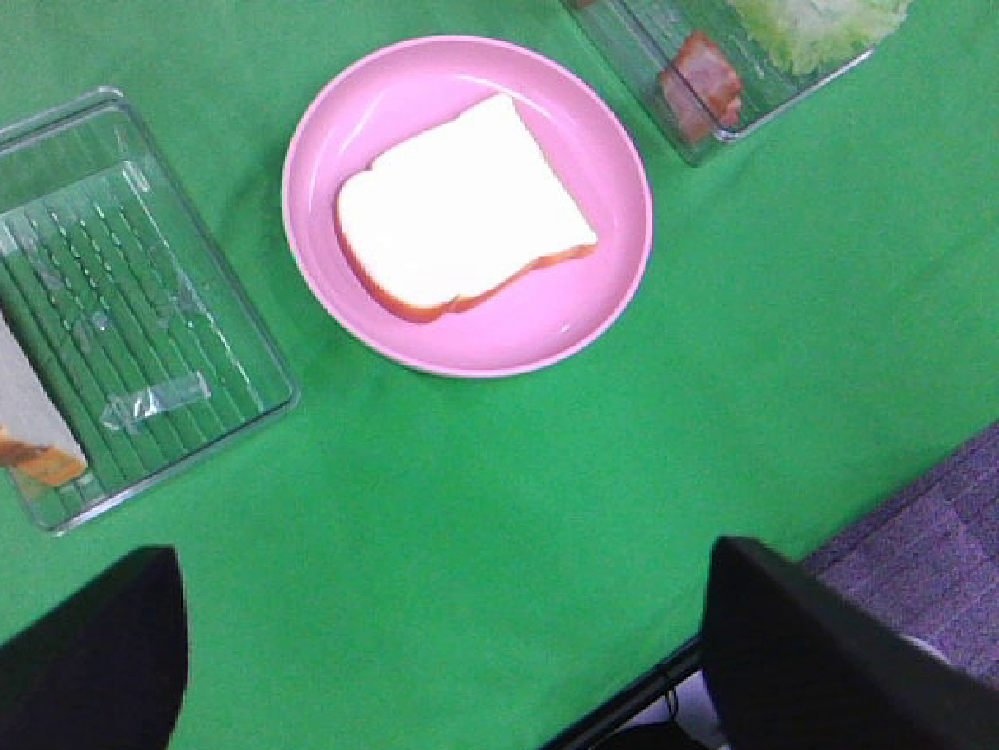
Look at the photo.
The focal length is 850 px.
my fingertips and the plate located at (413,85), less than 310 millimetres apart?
no
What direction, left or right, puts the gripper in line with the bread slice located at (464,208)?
right
